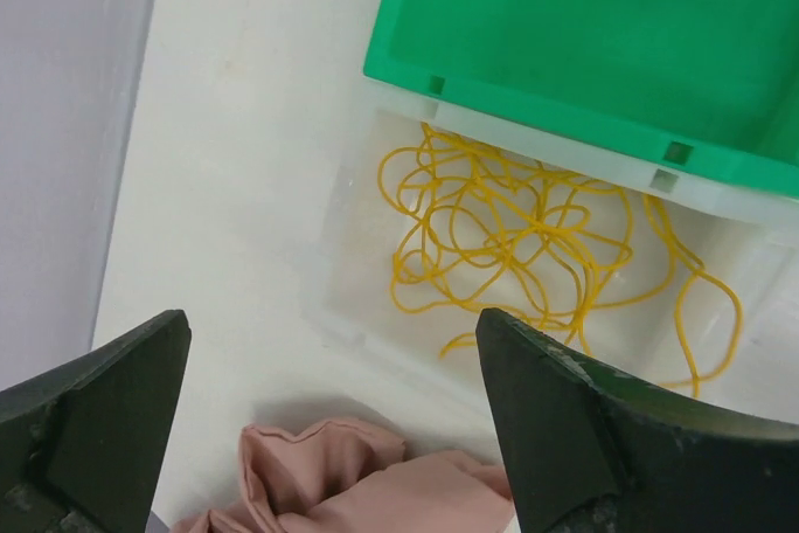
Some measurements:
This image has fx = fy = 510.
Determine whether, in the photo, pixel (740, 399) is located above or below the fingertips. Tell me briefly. In the photo, pixel (740, 399) is below the fingertips.
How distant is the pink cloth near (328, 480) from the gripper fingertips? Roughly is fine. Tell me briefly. Roughly 0.25 meters.
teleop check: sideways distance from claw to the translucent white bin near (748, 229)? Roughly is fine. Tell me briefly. Probably 0.16 meters to the right.
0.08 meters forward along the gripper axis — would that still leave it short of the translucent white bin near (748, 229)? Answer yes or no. no
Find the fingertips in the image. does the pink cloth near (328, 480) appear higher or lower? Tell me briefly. In the image, the pink cloth near (328, 480) appears lower than the fingertips.
